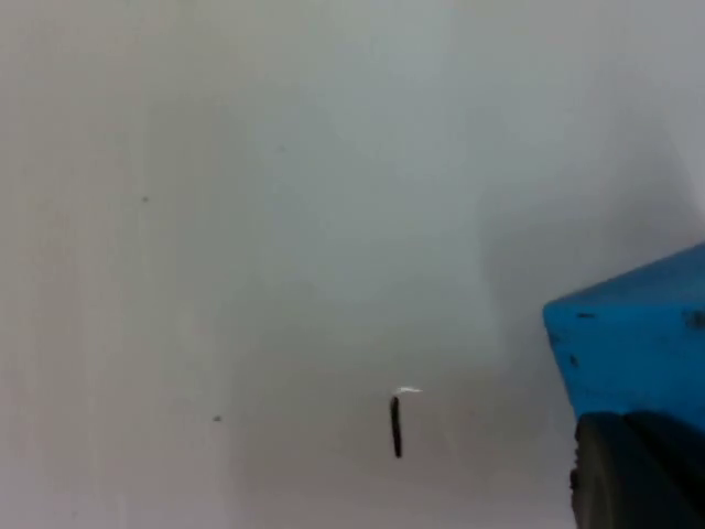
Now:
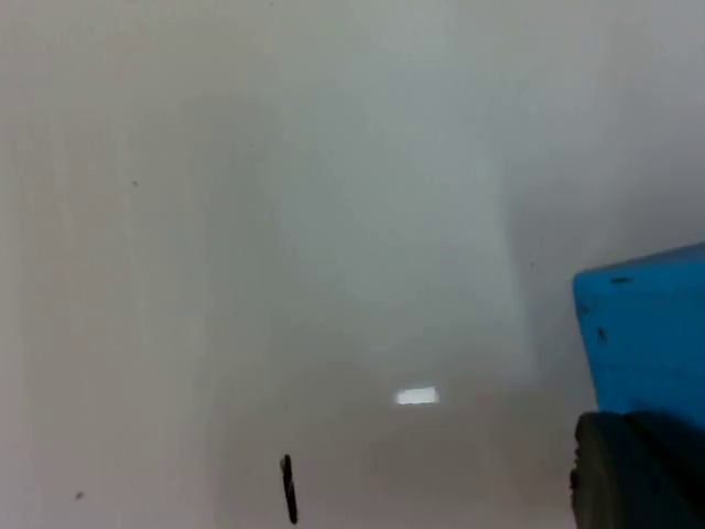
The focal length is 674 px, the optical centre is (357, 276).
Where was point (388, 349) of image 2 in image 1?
[490, 311]
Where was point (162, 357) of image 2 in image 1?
[295, 303]
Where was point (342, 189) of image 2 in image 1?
[456, 163]
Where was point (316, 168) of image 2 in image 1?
[435, 143]
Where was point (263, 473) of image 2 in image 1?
[378, 413]
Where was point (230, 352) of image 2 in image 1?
[353, 302]
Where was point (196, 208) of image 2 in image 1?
[329, 172]
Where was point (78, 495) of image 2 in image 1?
[217, 420]
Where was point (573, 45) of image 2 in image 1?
[664, 49]
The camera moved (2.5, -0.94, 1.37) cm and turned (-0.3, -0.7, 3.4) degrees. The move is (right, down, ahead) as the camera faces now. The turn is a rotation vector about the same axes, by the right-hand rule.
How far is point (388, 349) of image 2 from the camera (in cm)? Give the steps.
Match in image 1: (490, 311)
Lens distortion: small
With the camera's turn undone = (490, 311) rotated by (0.3, 0.7, -3.4) degrees = (500, 299)
Disparity in x = 500 - 388 = 112 px
Pixels from centre = 500 - 357 = 143 px
Depth = (focal length * move right - pixels from centre * move ahead) / disparity = (674 * 2.5 - 143 * 1.37) / 112 = (1685 - 195.91) / 112 = 1489.09 / 112 = 13.3 cm
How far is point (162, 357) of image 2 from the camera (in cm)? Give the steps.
Match in image 1: (295, 303)
Lens distortion: small
With the camera's turn undone = (295, 303) rotated by (0.3, 0.7, -3.4) degrees = (305, 303)
Disparity in x = 305 - 162 = 143 px
Pixels from centre = 305 - 357 = -52 px
Depth = (focal length * move right - pixels from centre * move ahead) / disparity = (674 * 2.5 - (-52) * 1.37) / 143 = (1685 - (-71.24)) / 143 = 1756.24 / 143 = 12.3 cm
